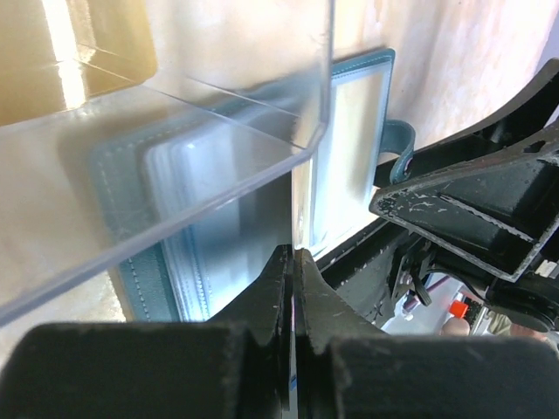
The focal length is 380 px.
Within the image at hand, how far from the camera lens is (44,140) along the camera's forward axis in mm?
92

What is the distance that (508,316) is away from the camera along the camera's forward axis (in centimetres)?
33.6

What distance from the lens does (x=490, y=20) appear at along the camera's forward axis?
0.950 ft

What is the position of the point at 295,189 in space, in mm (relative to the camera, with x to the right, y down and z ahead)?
(8, -9, 177)

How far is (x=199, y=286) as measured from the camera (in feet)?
0.502

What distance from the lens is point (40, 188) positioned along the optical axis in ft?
0.310

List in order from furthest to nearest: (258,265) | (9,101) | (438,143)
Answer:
(438,143) → (258,265) → (9,101)

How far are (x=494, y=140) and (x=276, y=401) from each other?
21.1cm

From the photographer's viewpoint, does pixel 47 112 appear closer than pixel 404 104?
Yes

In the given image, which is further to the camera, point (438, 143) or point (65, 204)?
point (438, 143)

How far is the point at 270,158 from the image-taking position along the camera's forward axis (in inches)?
5.93

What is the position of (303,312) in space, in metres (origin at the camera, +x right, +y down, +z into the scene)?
(0.005, 0.023, 0.082)

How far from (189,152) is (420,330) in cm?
56.2

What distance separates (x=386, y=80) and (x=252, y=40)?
0.096 meters

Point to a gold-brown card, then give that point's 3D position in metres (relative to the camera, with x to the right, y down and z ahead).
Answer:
(29, 61), at (-0.055, -0.033, 0.085)

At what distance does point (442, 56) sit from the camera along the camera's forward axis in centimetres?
24.9

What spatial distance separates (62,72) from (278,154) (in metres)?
0.082

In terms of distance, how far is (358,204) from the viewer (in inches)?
9.28
